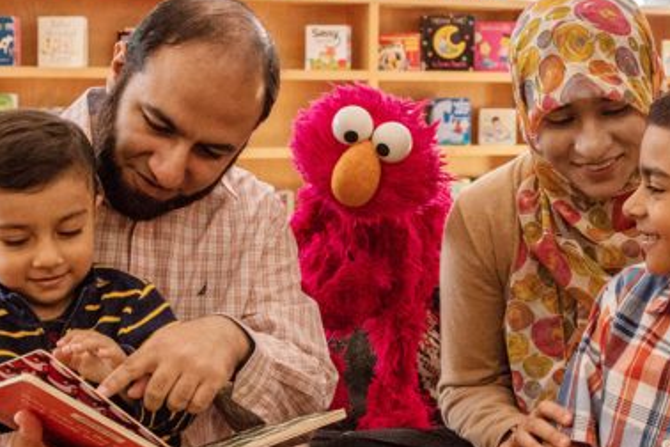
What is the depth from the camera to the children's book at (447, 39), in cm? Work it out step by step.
Edges: (447, 14), (447, 70)
True size across the view ~ 27.6 cm
Apparent size = 70 - 14 = 56 px
Focal length ~ 1340 px
Distance from the camera = focal length * true size / apparent size = 1340 * 27.6 / 56 = 660.4 cm
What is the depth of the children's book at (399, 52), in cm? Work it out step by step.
Edges: (377, 52), (421, 52)
True size across the view ~ 20.8 cm
Apparent size = 421 - 377 = 44 px
Distance from the camera = focal length * true size / apparent size = 1340 * 20.8 / 44 = 633.5 cm
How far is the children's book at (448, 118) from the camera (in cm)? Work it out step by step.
Edges: (450, 97), (450, 145)
True size across the view ~ 24.2 cm
Apparent size = 145 - 97 = 48 px
Distance from the camera = focal length * true size / apparent size = 1340 * 24.2 / 48 = 675.6 cm
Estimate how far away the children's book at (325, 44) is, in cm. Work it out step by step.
Edges: (304, 47), (352, 47)
True size across the view ~ 22.4 cm
Apparent size = 352 - 304 = 48 px
Distance from the camera = focal length * true size / apparent size = 1340 * 22.4 / 48 = 625.3 cm
